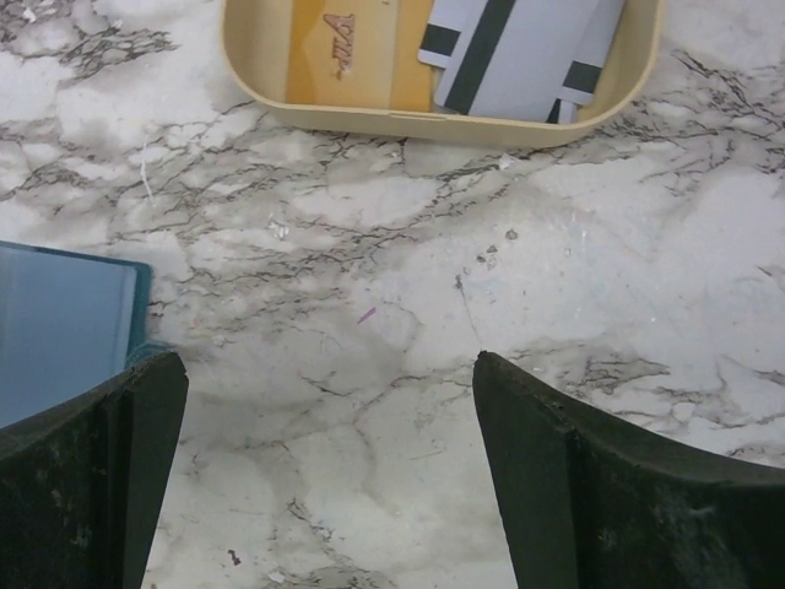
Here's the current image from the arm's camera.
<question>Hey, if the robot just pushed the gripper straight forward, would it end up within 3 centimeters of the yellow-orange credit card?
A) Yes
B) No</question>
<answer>A) Yes</answer>
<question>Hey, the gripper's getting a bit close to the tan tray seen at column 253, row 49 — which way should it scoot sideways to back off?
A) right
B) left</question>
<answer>A) right</answer>
